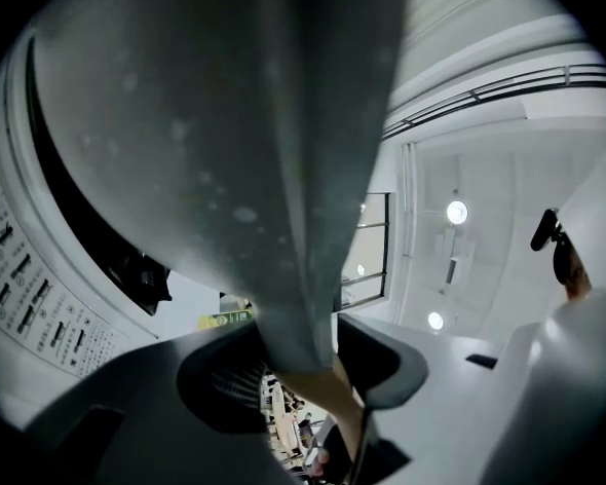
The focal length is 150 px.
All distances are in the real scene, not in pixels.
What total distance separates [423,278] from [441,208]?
214.8 cm

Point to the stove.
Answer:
(25, 280)

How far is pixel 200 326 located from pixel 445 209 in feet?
16.587

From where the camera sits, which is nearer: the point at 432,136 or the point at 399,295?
the point at 432,136

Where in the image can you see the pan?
(178, 104)

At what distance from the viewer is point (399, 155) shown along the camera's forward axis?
3388 millimetres

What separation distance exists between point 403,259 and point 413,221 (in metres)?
1.162

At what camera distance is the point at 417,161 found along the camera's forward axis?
3.168 meters

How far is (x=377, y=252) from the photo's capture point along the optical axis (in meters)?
4.310

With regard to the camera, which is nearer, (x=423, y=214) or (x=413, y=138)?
(x=413, y=138)

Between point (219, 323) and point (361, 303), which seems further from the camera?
point (361, 303)

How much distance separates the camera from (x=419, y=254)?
146.07 inches

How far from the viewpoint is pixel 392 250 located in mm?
4244

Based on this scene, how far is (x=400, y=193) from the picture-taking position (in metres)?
3.697

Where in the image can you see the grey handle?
(300, 288)

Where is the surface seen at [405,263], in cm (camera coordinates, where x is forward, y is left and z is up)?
(410.4, -303.5, -62.7)

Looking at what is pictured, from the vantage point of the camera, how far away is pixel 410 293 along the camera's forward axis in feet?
13.418

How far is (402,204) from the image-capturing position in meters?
3.799

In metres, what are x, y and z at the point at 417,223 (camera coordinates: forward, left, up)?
(3.607, -3.080, 0.514)

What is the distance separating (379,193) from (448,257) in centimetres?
256.6
